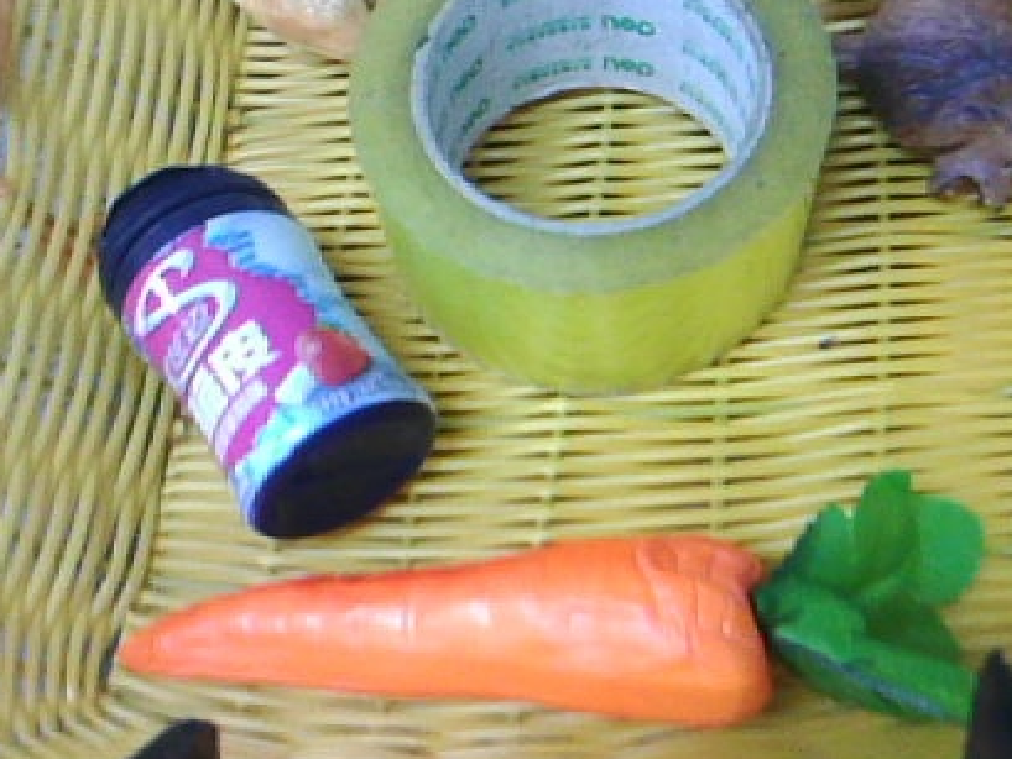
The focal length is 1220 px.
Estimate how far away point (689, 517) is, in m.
0.29
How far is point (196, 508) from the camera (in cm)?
29.8
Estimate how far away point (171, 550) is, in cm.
29.3
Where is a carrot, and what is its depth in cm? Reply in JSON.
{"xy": [637, 629], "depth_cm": 23.8}
